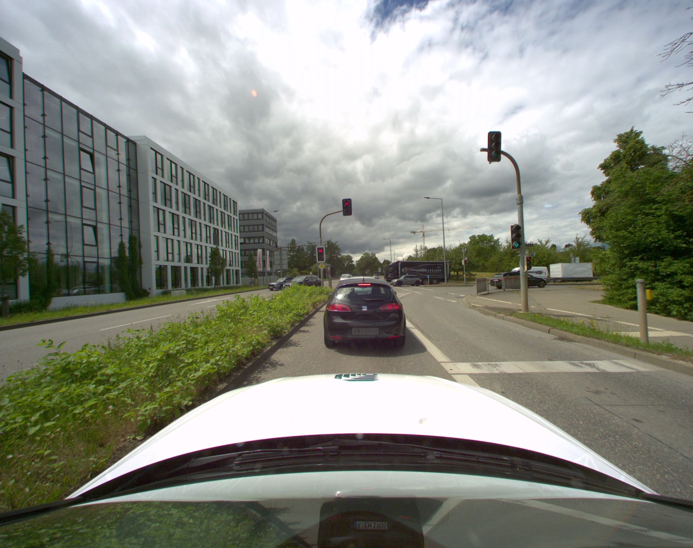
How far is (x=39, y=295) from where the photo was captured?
20845mm

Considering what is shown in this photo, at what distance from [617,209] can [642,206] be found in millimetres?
658

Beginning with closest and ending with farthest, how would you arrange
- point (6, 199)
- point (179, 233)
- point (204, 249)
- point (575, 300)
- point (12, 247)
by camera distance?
1. point (575, 300)
2. point (12, 247)
3. point (6, 199)
4. point (179, 233)
5. point (204, 249)

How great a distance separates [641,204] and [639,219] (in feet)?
2.84

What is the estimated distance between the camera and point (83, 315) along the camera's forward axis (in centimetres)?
1135

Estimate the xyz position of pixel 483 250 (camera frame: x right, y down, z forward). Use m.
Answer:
(32.24, -5.41, 60.94)

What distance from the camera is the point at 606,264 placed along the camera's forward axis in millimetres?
11357

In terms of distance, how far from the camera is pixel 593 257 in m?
11.8

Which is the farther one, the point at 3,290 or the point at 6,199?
the point at 6,199

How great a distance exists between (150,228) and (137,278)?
595cm

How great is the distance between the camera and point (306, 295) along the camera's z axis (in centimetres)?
1286

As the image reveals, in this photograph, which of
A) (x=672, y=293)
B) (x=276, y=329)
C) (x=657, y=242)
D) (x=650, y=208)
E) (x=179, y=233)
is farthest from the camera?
(x=179, y=233)

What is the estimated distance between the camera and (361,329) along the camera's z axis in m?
5.27

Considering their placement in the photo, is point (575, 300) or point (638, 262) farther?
point (575, 300)

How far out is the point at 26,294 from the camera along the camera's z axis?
19.5 m

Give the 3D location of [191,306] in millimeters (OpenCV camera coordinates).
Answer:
(-8668, 1775, 14958)

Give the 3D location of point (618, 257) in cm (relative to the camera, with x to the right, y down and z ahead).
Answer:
(1080, -64, 1018)

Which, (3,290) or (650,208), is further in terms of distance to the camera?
(3,290)

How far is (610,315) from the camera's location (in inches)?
339

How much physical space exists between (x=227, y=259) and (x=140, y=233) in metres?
19.3

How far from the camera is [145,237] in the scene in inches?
1241

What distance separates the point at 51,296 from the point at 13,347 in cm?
2204

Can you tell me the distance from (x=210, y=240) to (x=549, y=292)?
46304 millimetres
